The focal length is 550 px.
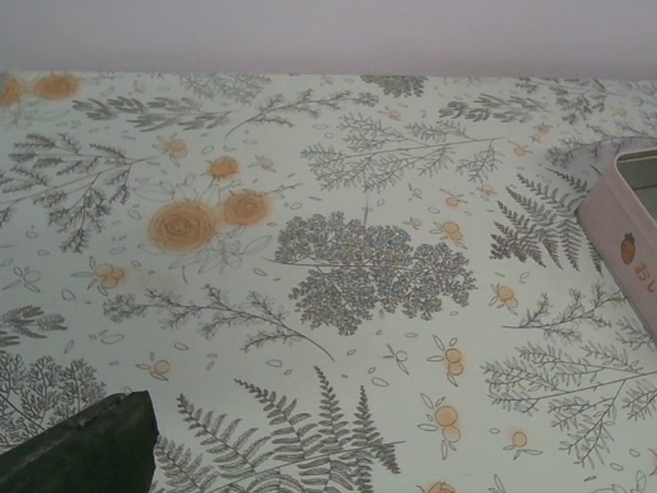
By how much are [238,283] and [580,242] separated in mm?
242

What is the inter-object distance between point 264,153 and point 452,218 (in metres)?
0.143

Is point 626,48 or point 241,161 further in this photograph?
point 626,48

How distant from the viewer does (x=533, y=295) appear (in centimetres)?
35.1

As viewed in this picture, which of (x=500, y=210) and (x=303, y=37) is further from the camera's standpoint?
(x=303, y=37)

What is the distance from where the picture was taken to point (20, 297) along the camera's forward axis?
321 millimetres

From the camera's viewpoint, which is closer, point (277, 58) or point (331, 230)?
point (331, 230)

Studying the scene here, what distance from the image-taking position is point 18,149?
38.1 centimetres

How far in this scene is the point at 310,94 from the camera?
0.442 m

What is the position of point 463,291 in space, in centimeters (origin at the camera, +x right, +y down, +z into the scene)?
(8.8, 2.9, 34.8)

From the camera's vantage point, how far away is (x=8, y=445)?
278 millimetres

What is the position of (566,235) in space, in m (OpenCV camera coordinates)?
(0.175, -0.008, 0.382)

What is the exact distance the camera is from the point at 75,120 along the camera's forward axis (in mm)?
401

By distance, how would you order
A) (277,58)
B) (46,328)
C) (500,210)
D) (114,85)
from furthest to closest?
(277,58), (114,85), (500,210), (46,328)

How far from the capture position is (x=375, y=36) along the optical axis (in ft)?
1.462

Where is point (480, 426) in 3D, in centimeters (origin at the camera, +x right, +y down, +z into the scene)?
(8.5, 9.9, 29.8)

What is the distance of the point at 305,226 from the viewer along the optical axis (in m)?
0.366

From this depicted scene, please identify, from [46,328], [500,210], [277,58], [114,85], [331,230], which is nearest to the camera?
[46,328]

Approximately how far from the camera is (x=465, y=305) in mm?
341

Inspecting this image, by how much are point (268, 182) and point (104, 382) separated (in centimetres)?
16.0

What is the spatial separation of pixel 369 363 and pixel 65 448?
0.247 m

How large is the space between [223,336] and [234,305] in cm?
2.0

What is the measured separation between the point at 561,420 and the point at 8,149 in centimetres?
38.6
